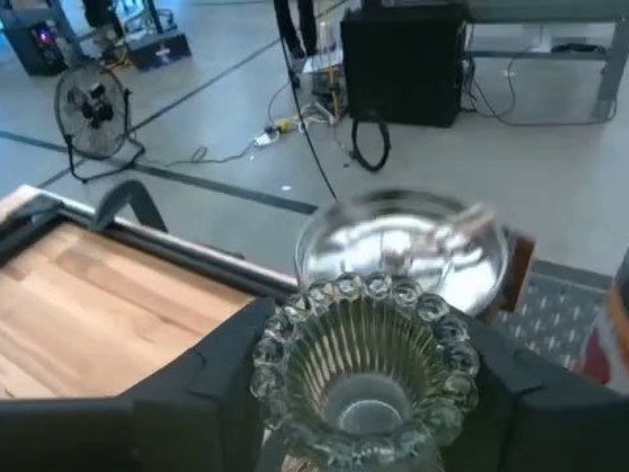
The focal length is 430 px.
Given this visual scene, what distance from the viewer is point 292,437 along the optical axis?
0.247 feet

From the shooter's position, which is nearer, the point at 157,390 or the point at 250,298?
the point at 157,390

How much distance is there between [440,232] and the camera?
159 mm

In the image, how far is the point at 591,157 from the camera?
1951 millimetres

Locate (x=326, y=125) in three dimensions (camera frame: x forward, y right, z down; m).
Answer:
(2.600, 0.075, -0.674)

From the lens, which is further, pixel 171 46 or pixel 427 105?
pixel 171 46

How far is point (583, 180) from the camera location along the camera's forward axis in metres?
1.844

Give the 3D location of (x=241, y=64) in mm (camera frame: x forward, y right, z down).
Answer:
(3695, -635, -1491)

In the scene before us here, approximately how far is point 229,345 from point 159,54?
4567mm

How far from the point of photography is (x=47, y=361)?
1.404 feet

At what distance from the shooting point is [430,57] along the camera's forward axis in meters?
2.135

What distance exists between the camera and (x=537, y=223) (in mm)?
1687

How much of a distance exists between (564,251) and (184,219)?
1652 mm

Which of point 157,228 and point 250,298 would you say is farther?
point 157,228

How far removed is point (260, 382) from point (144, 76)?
4383 mm

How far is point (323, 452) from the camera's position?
0.073 metres

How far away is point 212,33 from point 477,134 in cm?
345.3
